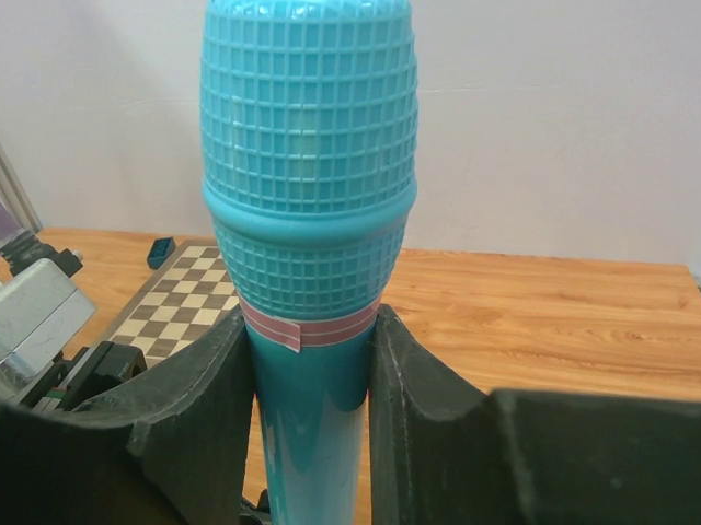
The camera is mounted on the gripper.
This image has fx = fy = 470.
### Estimate the real-world distance between the spot at pixel x=601, y=170 and the spot at pixel x=228, y=394.
My estimate is 63 cm.

### How far does the camera sit from the spot at pixel x=575, y=173?
It's about 60 cm away.

### distance from camera to the spot at pixel x=265, y=334?
Estimated at 10 cm.

### How far is the spot at pixel x=16, y=295 away from the spot at pixel x=265, y=334?
9 cm

### Is the spot at pixel x=661, y=487 or is the spot at pixel x=228, y=394 the farther one from the camera?
That's the spot at pixel x=228, y=394.

### depth from camera for the spot at pixel x=16, y=295
The camera is 13 cm from the spot at pixel x=16, y=295.

### camera distance: the spot at pixel x=364, y=30 less than the spot at pixel x=601, y=170? True or false?
true

